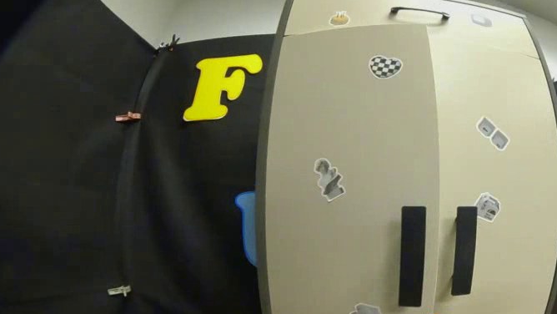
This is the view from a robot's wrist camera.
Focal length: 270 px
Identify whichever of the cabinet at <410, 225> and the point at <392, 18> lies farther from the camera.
the point at <392, 18>
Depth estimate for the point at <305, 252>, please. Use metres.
about 0.347 m
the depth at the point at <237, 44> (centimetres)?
about 109.8 cm
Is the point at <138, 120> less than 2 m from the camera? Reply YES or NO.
YES
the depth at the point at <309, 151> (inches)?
about 14.9 in
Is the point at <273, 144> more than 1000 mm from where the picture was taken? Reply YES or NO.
NO
